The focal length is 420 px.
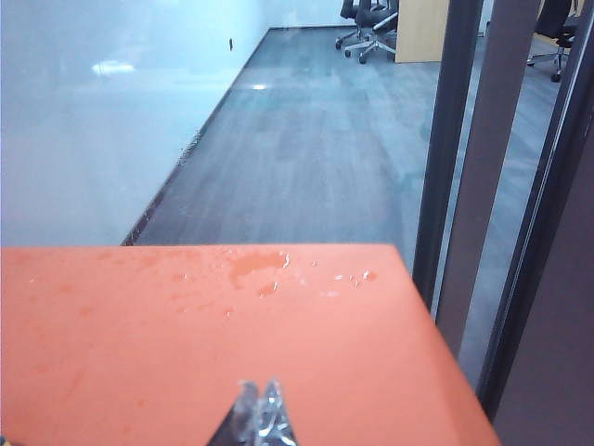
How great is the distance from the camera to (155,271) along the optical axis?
47.9cm

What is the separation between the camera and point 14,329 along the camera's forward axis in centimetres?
40.8

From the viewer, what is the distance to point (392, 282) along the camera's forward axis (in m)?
0.451

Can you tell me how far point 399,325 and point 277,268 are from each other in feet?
0.493

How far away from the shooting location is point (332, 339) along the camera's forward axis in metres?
0.386

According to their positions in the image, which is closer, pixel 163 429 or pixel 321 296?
pixel 163 429

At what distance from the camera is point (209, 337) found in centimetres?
39.2

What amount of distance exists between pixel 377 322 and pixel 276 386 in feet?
0.380

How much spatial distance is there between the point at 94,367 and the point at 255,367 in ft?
0.460

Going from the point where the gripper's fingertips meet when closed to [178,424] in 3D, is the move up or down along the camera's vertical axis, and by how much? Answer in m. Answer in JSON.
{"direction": "down", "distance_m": 0.115}

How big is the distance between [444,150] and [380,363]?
11.22 inches

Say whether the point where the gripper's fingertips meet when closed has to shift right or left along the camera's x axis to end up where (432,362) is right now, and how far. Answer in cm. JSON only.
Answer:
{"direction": "right", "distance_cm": 12.0}

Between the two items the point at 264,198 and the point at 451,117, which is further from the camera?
the point at 264,198

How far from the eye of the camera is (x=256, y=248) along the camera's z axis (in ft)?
1.685

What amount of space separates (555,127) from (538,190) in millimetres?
71

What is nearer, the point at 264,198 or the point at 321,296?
the point at 321,296

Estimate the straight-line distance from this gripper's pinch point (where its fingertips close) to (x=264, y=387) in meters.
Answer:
0.268

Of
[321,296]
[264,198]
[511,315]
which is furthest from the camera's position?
[264,198]

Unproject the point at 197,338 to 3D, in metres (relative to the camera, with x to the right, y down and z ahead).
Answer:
(-0.097, 0.108, 0.391)

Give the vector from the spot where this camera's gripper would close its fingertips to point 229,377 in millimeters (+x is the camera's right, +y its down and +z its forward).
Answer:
(-52, 93, 258)

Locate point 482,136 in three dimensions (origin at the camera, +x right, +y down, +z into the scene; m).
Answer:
(0.174, -0.083, 0.411)

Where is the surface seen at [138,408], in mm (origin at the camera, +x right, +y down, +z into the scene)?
(-128, 146, 331)

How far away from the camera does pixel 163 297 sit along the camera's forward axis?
441 mm

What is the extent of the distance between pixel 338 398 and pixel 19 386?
26.4 cm

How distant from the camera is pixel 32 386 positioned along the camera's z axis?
35.0 cm

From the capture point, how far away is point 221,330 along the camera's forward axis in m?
0.400

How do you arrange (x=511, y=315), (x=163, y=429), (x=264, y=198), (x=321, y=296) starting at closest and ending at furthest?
(x=163, y=429), (x=321, y=296), (x=511, y=315), (x=264, y=198)
